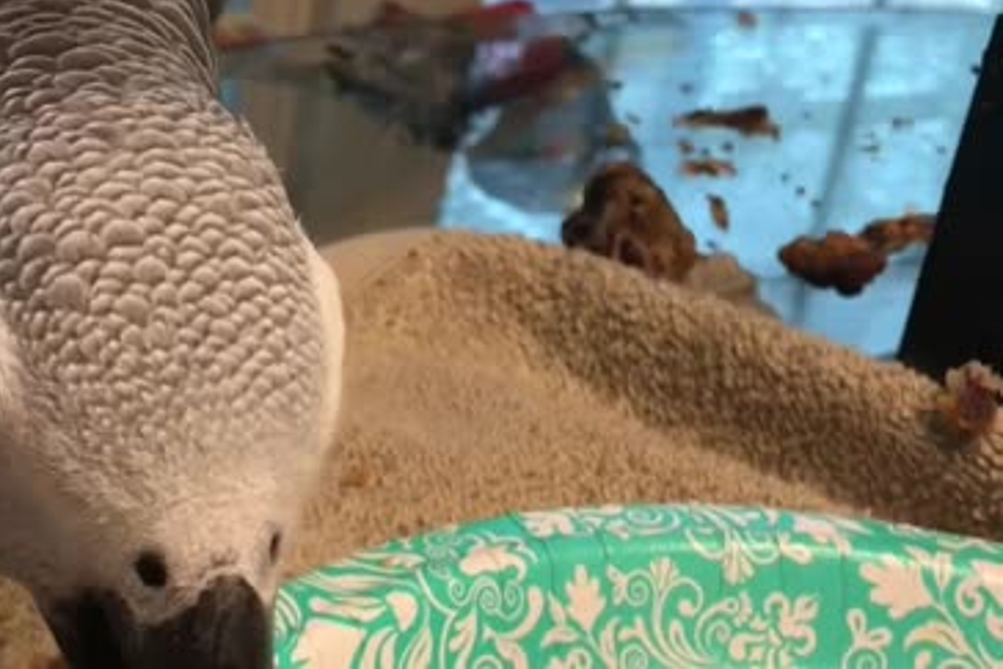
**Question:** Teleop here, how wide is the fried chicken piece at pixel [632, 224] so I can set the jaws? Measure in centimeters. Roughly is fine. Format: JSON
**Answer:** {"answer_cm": 2}

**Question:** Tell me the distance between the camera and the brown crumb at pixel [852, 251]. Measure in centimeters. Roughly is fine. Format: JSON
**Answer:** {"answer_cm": 74}

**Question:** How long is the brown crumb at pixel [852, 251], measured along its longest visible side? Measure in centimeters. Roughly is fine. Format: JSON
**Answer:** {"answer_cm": 4}

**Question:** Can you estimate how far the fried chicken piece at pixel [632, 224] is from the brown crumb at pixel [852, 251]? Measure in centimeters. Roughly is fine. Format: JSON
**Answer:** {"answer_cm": 6}

